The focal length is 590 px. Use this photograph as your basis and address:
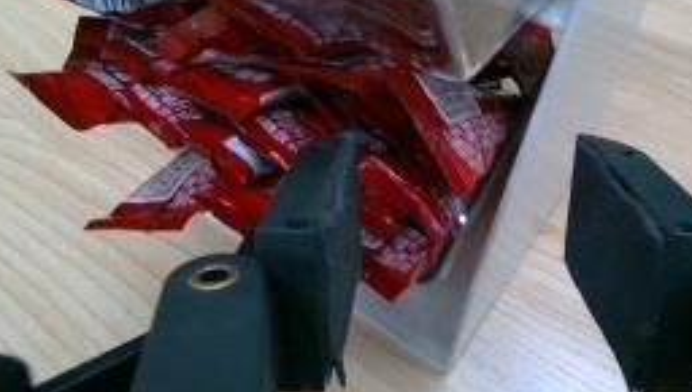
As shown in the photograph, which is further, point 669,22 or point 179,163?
point 669,22

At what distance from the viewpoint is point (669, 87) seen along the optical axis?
29.4cm

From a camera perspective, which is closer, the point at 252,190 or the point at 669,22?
the point at 252,190

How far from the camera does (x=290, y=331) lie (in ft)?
0.263

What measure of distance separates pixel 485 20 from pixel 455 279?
0.315 ft

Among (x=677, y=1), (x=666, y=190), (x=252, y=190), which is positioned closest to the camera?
(x=666, y=190)

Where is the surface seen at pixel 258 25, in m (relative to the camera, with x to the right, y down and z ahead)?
(-0.018, -0.036, 0.124)

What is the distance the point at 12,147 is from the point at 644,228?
29.0 centimetres

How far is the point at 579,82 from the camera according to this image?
0.529 ft

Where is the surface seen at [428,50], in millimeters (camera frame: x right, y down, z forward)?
(17, -29, 116)

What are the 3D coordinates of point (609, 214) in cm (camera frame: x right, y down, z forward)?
(4.0, 0.3, 8.6)

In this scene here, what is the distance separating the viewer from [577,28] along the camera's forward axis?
0.127m

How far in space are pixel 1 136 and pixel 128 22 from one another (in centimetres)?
16.5

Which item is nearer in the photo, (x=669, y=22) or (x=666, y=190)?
(x=666, y=190)

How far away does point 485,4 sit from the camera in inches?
3.99

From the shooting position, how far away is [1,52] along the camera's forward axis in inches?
13.12

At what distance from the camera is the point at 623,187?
8.4 centimetres

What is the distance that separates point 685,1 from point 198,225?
31.8 cm

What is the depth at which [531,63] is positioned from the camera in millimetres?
136

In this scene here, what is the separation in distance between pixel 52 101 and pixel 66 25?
0.215 metres

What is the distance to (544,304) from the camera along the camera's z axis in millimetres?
222

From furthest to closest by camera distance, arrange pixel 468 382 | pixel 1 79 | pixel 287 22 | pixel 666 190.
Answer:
1. pixel 1 79
2. pixel 468 382
3. pixel 287 22
4. pixel 666 190

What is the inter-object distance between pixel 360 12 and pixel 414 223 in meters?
0.057
